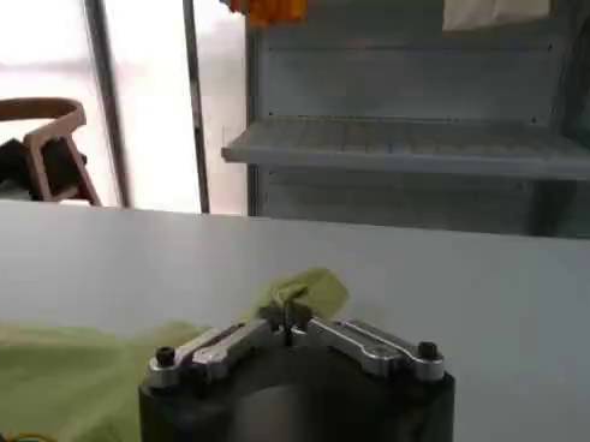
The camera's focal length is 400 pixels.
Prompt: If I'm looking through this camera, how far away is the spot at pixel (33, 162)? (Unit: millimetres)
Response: That's 1252 mm.

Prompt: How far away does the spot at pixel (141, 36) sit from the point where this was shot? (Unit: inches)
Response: Estimated at 59.9 in.

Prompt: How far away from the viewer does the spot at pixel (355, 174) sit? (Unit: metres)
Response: Estimated at 1.327 m.

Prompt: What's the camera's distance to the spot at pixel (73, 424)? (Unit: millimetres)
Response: Depth: 213 mm.

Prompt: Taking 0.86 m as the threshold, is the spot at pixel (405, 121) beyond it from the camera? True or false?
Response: True.

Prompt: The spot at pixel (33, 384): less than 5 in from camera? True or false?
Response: False.

